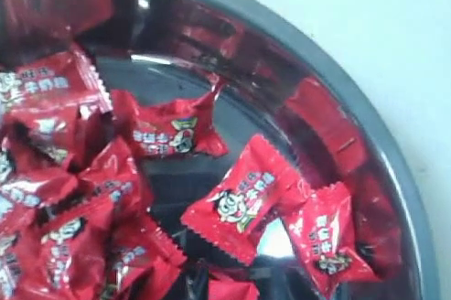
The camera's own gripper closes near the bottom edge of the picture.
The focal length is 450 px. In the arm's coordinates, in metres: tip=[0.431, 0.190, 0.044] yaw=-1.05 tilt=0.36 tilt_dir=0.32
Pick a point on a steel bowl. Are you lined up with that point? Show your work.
Steel bowl: at (156, 30)
Where the gripper would land: (229, 257)
Error right in the picture ≈ -0.029 m
Error up in the picture ≈ 0.085 m
Picture right, in the arm's axes = (cos(yaw), sin(yaw)) = (cos(-1.05), sin(-1.05)) = (0.498, -0.867)
Picture up, in the arm's axes = (-sin(yaw), cos(yaw)) = (0.867, 0.498)
Move = error right · picture right + error up · picture up = -0.029 · (0.498, -0.867) + 0.085 · (0.867, 0.498) = (0.059, 0.067) m
New position = tip + move = (0.431, 0.190) + (0.059, 0.067) = (0.490, 0.257) m
Distance to move = √(0.059² + 0.067²) = 0.089 m
Lined up (within 0.02 m)? 0.089 ≥ 0.02, so no
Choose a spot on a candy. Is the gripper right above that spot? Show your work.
Candy: at (262, 181)
Where the gripper would land: (229, 257)
Error right in the picture ≈ 0.012 m
Error up in the picture ≈ 0.030 m
Picture right, in the arm's axes = (cos(yaw), sin(yaw)) = (cos(-1.05), sin(-1.05)) = (0.498, -0.867)
Picture up, in the arm's axes = (-sin(yaw), cos(yaw)) = (0.867, 0.498)
Move = error right · picture right + error up · picture up = 0.012 · (0.498, -0.867) + 0.030 · (0.867, 0.498) = (0.032, 0.005) m
New position = tip + move = (0.431, 0.190) + (0.032, 0.005) = (0.463, 0.195) m
Distance to move = √(0.032² + 0.005²) = 0.032 m
Lined up (within 0.02 m)? 0.032 ≥ 0.02, so no
